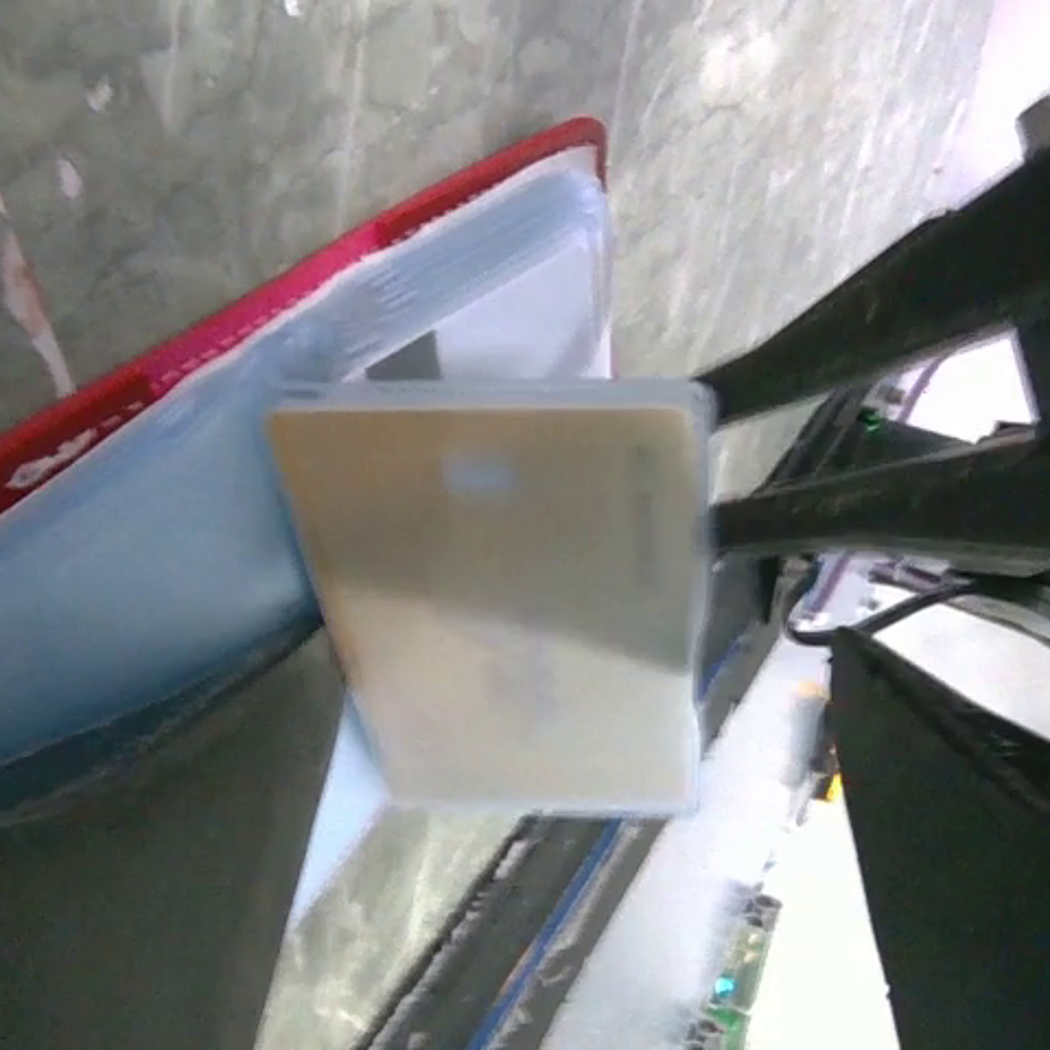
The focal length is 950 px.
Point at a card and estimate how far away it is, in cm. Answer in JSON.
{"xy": [493, 580], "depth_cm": 13.0}
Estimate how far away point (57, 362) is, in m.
0.10
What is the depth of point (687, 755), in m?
0.15
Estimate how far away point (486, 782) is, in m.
0.16
